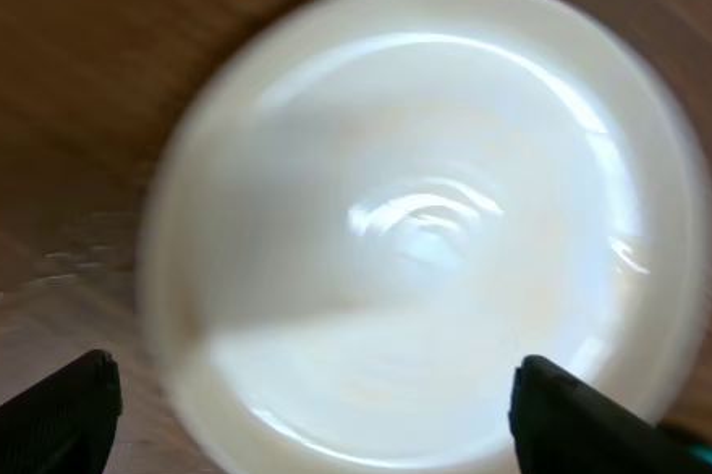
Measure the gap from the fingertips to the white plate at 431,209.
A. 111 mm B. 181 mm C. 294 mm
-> A. 111 mm
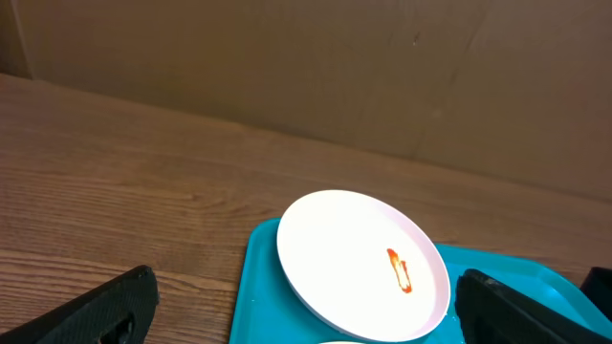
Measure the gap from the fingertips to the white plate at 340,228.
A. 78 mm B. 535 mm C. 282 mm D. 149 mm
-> C. 282 mm
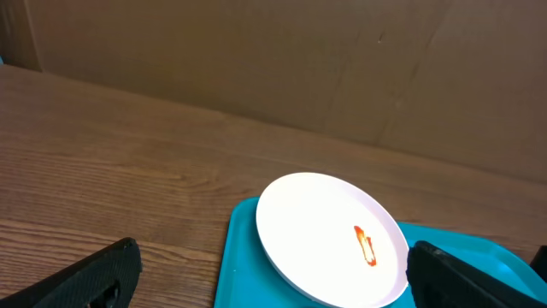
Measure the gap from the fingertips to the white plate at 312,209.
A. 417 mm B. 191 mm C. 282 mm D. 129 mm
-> C. 282 mm
